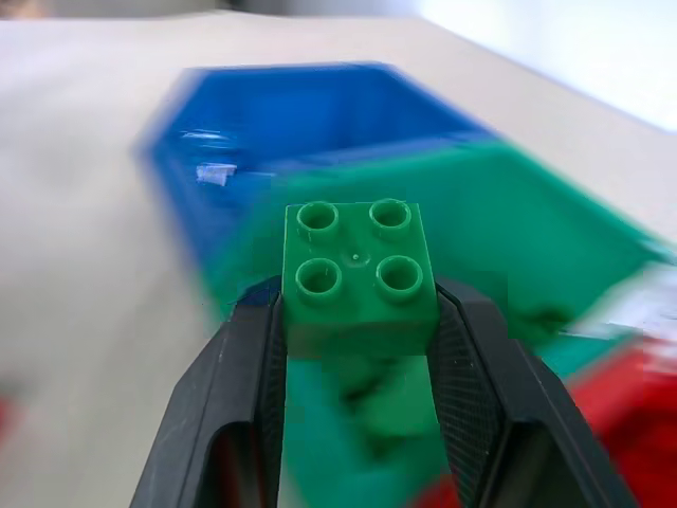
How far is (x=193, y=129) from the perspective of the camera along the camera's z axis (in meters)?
0.25

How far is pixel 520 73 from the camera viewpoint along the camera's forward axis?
60.3cm

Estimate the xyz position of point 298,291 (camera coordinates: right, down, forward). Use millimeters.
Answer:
(-7, 8, 83)

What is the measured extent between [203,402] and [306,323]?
0.089ft

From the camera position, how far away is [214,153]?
0.841 ft

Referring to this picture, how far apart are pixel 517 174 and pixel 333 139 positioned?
140 mm

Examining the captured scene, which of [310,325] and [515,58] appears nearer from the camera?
[310,325]

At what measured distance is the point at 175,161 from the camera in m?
0.24

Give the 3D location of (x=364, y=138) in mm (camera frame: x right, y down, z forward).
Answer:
(25, -88, 326)

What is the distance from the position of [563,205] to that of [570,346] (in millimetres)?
99

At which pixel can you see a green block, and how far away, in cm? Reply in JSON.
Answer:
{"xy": [360, 275], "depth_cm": 8.8}

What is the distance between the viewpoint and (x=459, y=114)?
0.26 meters

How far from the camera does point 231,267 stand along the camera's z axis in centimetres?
17.2

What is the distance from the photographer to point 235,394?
0.198 ft

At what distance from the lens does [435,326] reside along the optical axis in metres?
0.08

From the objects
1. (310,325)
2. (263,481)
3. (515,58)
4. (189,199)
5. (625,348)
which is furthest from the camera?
(515,58)

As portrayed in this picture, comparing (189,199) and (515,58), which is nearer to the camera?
(189,199)

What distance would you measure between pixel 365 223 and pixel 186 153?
0.605 feet
